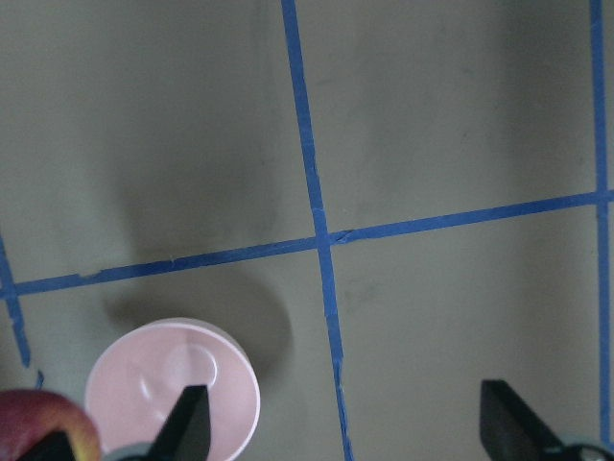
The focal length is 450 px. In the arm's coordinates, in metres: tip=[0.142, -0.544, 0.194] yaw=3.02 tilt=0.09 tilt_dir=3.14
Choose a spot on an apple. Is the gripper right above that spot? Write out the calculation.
Apple: pixel (33, 413)
Spot straight below the gripper: (303, 281)
Gap right in the picture ~ -0.150 m
Gap up in the picture ~ -0.040 m
Picture right, in the arm's axes = (cos(yaw), sin(yaw)) = (cos(3.02), sin(3.02)) = (-0.993, 0.121)
Picture up, in the arm's axes = (-sin(yaw), cos(yaw)) = (-0.121, -0.993)
Move = gap right * picture right + gap up * picture up = -0.150 * (-0.993, 0.121) + (-0.040) * (-0.121, -0.993) = (0.154, 0.022) m
New position = tip + move = (0.142, -0.544) + (0.154, 0.022) = (0.296, -0.522) m
Distance to move = sqrt(0.154**2 + 0.022**2) = 0.156 m
Lined up (within 0.02 m)? 0.156 >= 0.02, so no
